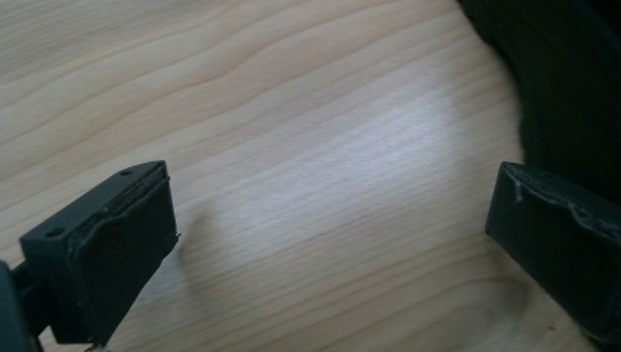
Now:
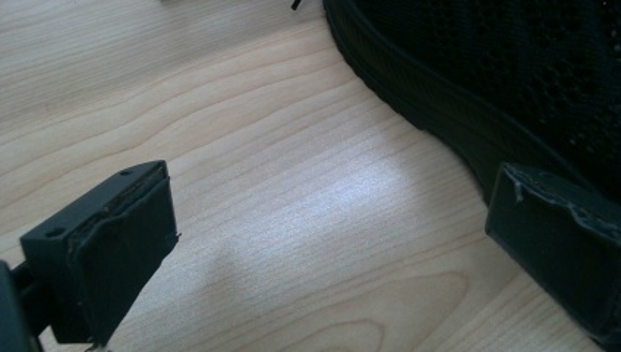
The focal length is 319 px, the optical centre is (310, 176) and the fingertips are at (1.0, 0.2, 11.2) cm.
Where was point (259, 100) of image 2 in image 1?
[358, 27]
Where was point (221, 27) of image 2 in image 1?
out of view
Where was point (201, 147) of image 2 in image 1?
[295, 79]
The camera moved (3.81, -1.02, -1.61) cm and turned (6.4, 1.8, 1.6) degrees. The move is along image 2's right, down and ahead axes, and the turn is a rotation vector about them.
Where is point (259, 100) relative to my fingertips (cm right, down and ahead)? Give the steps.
In image 1: (358, 27)
Lens distortion: small
Without the rotation = (358, 27) rotated by (-6.4, -1.8, -1.6) degrees = (342, 68)
Shift in x = 342 - 259 = 83 px
Pixels from centre = 342 - 310 = 32 px
Depth = (focal length * move right - pixels from centre * move ahead) / shift = (319 * 3.81 - 32 * (-1.61)) / 83 = (1215.39 - (-51.52)) / 83 = 1266.91 / 83 = 15.3 cm
Right of the camera = (x - centre x) * depth / focal length = (259 - 310) * 15.3 / 319 = -2.4 cm
Down from the camera = (y - centre y) * depth / focal length = (100 - 176) * 15.3 / 319 = -3.6 cm
From the fingertips = (right, down, depth) - fingertips = (-2.4, -3.6, 15.3) - (1.0, 0.2, 11.2) = (-3.4, -3.8, 4.1) cm
If I closed now, would that point be between the fingertips? no
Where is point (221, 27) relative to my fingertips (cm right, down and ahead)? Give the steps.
In image 1: out of view, so can't triangulate
Estimated depth ~ 17.4 cm
Right of the camera = (x - centre x) * depth / focal length = (221 - 310) * 17.4 / 319 = -4.9 cm
Down from the camera = (y - centre y) * depth / focal length = (27 - 176) * 17.4 / 319 = -8.1 cm
From the fingertips = (right, down, depth) - fingertips = (-4.9, -8.1, 17.4) - (1.0, 0.2, 11.2) = (-5.9, -8.3, 6.2) cm
If I closed now, would that point be between the fingertips? no
